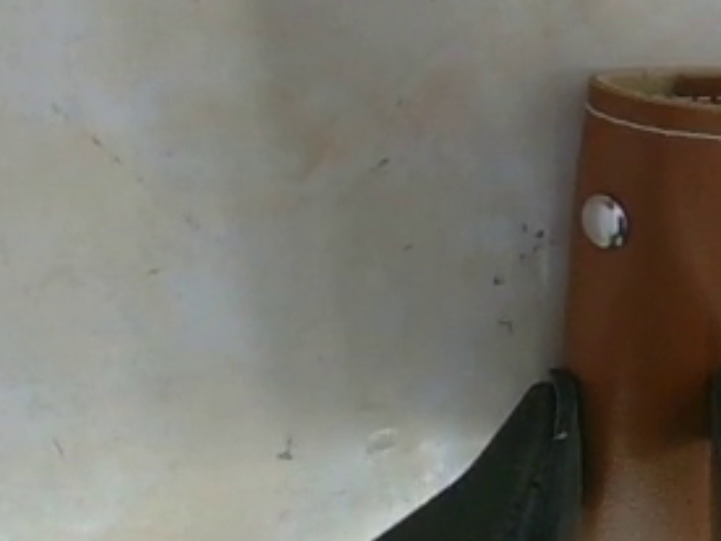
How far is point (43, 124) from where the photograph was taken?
0.388ft

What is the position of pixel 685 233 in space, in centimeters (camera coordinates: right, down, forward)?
(3.9, -0.4, 13.3)

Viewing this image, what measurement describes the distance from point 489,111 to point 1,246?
52 millimetres

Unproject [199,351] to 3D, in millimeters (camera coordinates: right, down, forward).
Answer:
(-17, 9, 133)

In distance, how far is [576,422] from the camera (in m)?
0.134

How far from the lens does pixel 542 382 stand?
0.448 ft

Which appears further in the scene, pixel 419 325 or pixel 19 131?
pixel 419 325

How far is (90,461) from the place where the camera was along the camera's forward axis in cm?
13.5

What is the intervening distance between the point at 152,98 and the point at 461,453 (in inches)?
2.41

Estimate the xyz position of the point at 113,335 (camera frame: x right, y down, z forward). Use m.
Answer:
(-0.025, 0.007, 0.129)

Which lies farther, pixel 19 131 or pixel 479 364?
pixel 479 364

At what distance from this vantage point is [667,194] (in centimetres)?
13.0

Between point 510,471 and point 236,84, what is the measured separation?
0.049m

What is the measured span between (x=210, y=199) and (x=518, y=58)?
0.037m

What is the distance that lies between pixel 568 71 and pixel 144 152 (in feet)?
0.157

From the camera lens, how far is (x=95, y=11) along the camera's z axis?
115 mm

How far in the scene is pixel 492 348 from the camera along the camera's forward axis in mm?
145

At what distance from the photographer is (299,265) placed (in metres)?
0.132

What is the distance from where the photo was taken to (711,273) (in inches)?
5.37
